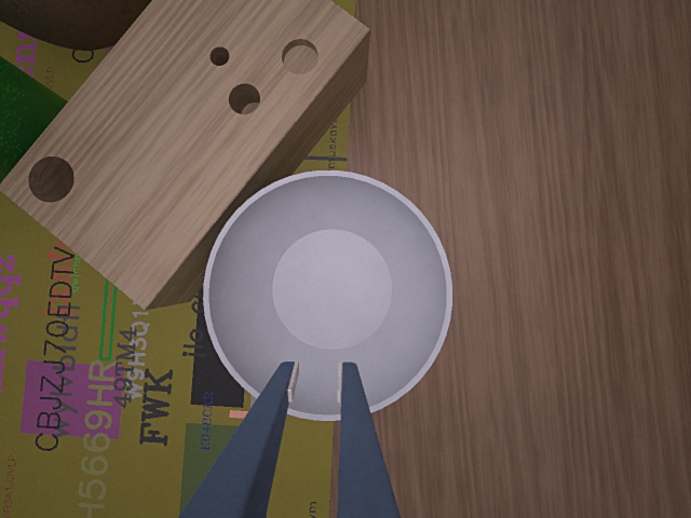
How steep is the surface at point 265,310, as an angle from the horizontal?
48°
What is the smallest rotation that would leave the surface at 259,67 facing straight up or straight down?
0°
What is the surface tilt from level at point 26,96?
87°
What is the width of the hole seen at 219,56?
0.4 inches
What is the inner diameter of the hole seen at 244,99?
0.6 inches
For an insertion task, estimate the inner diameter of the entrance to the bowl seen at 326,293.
4.2 inches
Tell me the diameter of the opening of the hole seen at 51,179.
0.8 inches
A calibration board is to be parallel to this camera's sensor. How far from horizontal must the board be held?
3°
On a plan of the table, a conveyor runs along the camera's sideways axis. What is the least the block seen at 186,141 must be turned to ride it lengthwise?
52°
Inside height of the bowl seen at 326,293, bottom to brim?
1.3 inches
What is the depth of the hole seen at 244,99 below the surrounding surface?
0.6 inches
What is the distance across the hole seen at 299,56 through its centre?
0.7 inches
